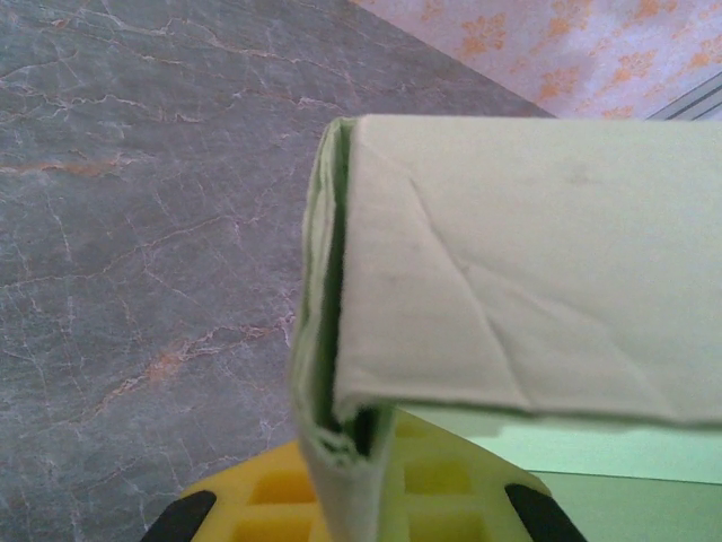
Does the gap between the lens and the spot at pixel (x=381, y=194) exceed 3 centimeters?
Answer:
Yes
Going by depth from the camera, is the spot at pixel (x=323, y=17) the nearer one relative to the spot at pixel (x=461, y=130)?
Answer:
No
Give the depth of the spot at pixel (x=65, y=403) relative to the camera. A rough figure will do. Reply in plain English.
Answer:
The depth of the spot at pixel (x=65, y=403) is 17 centimeters.
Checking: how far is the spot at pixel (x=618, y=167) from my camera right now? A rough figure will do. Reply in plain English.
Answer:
The spot at pixel (x=618, y=167) sits 6 centimeters from the camera.
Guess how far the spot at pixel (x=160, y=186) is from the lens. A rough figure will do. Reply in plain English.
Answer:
From where the picture was taken, the spot at pixel (x=160, y=186) is about 22 centimeters away.
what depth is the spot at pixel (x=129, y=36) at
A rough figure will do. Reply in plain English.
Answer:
The camera sees the spot at pixel (x=129, y=36) at a depth of 25 centimeters.
